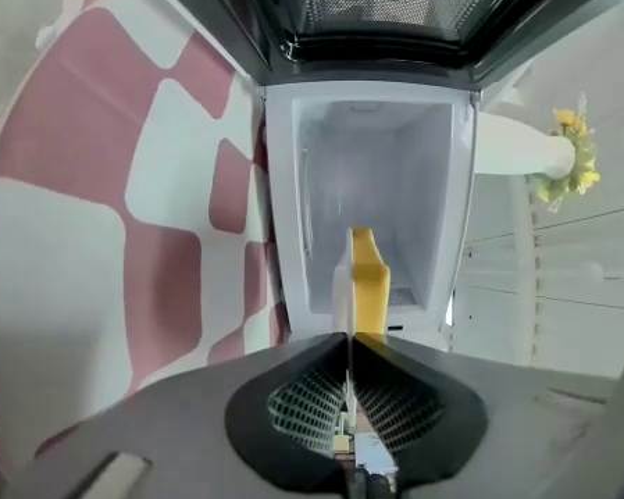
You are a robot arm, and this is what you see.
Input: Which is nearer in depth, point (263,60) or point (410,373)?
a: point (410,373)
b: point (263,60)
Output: a: point (410,373)
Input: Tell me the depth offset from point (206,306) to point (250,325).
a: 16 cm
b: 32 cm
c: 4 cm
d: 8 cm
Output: d: 8 cm
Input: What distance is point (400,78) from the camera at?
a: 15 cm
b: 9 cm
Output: a: 15 cm
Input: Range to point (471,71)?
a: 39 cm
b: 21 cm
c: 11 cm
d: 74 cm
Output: c: 11 cm
